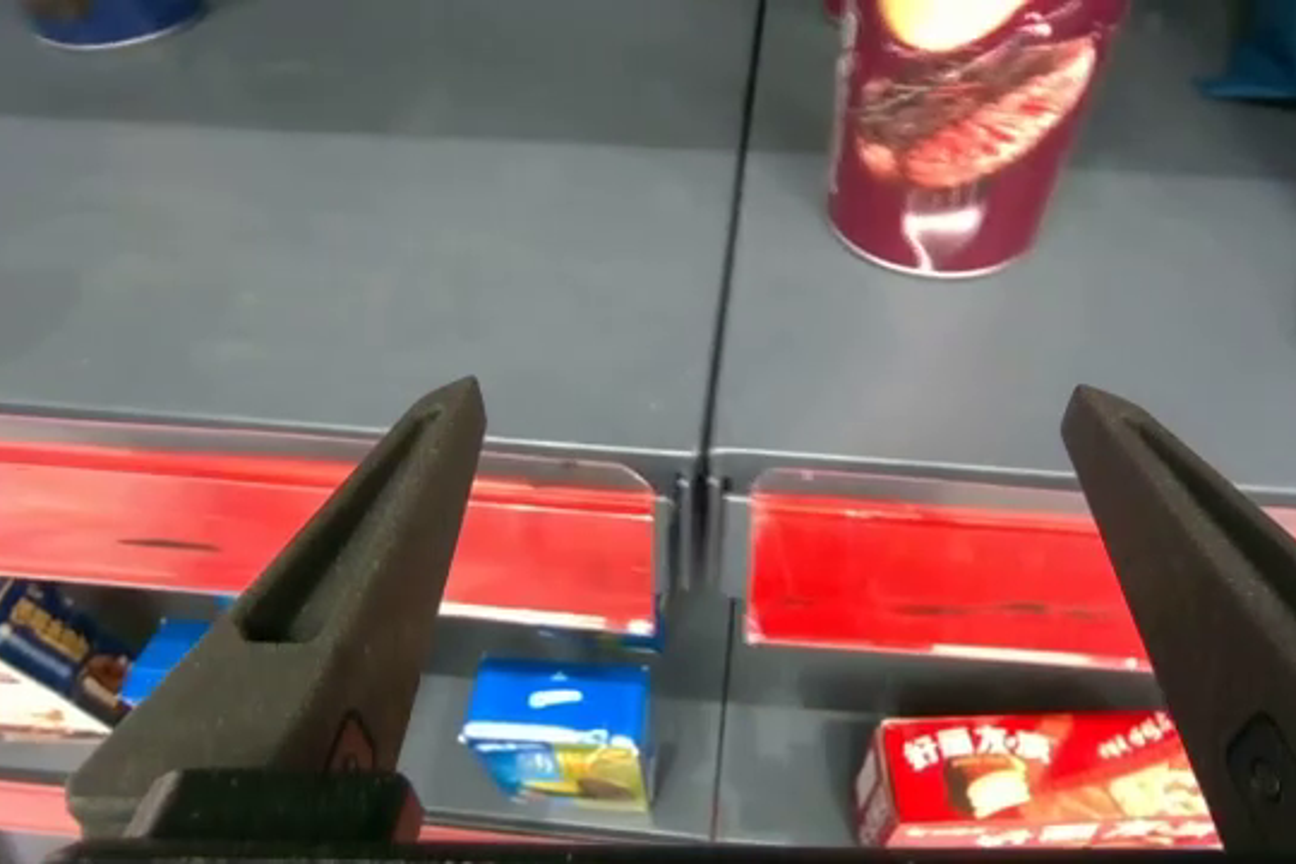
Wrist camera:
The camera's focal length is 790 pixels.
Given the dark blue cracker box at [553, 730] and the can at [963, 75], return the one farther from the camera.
The dark blue cracker box.
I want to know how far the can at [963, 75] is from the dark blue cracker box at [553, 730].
About 0.415m.
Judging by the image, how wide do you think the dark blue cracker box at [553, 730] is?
About 0.111m.
